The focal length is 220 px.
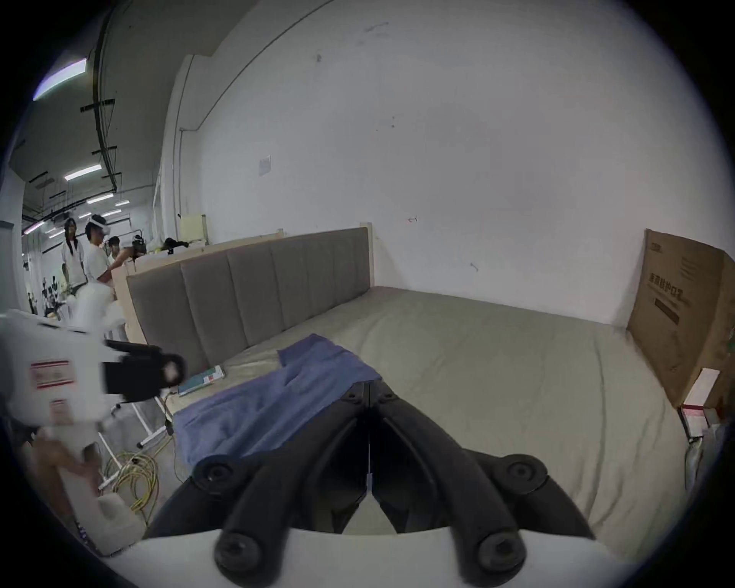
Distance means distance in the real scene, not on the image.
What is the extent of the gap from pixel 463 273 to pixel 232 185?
8.624 feet

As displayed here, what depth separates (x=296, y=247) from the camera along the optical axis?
80.5cm

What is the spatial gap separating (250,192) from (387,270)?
1.692 metres

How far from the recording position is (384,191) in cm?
111.7

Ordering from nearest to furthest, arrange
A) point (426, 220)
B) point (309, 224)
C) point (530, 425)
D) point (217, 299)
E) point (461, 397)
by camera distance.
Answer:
1. point (530, 425)
2. point (461, 397)
3. point (217, 299)
4. point (426, 220)
5. point (309, 224)

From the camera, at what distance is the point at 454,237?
99.0 cm

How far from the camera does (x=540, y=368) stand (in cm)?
47.6

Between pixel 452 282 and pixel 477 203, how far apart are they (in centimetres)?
41.8

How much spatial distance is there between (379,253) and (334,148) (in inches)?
29.98

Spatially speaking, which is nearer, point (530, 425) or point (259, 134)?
point (530, 425)

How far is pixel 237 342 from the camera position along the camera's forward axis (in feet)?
2.096

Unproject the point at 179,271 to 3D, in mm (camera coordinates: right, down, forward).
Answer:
(-518, -63, 450)

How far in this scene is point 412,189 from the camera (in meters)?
1.029

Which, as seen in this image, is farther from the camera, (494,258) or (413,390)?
(494,258)

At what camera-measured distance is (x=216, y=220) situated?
2606 mm

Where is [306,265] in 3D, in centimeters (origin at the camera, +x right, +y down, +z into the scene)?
(-24.8, -11.6, 85.6)

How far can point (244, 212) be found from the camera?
2032 mm

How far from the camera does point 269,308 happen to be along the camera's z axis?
2.411 feet

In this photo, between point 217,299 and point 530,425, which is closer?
point 530,425

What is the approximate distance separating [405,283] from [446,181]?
1.962 ft

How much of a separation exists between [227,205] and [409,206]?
2445 mm

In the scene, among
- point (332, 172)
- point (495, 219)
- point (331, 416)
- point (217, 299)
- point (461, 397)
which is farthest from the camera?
point (332, 172)

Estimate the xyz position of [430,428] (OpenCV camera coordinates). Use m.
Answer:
(0.023, 0.048, 0.067)
